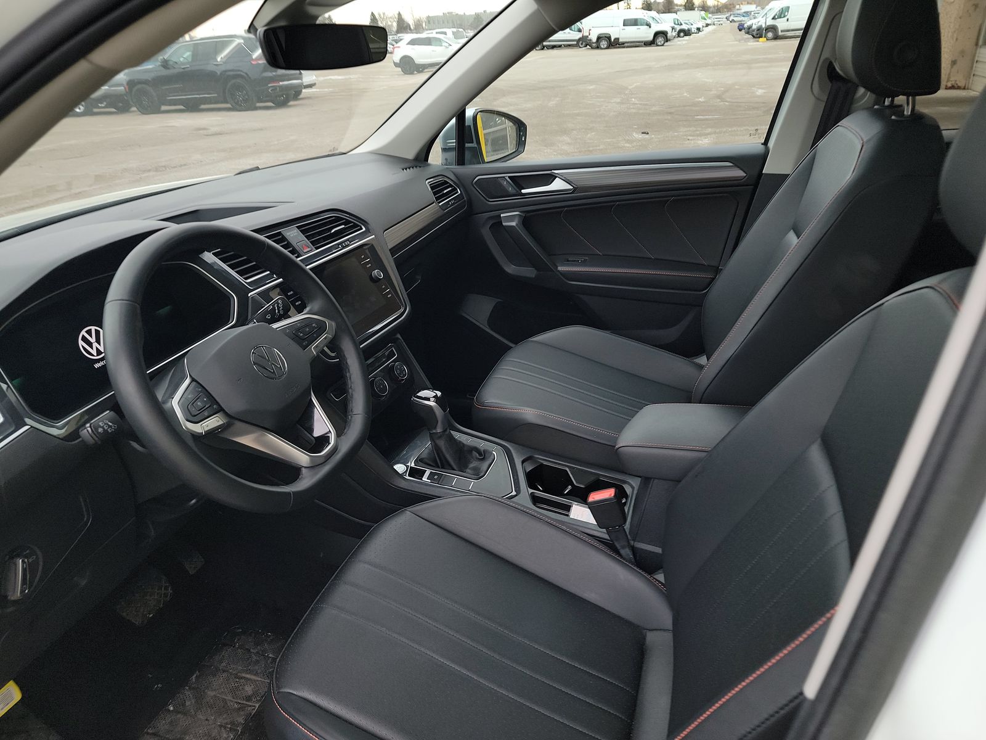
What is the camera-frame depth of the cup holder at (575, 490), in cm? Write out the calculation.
Edges: (524, 475), (626, 505)
Real size across the view ≈ 18.4 cm
Apparent size = √((626 − 524)² + (505 − 475)²) = 106 px
Focal length ≈ 680 px
Distance from the camera = focal length × real size ÷ apparent size = 680 × 18.4 ÷ 106 = 118.0 cm
